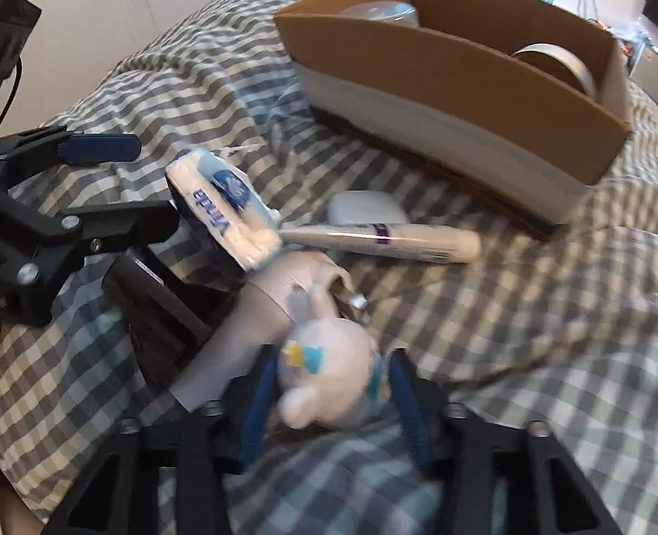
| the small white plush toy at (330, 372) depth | 10 cm |
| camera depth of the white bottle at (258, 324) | 13 cm |
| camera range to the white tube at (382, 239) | 14 cm |
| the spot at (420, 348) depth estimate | 14 cm |
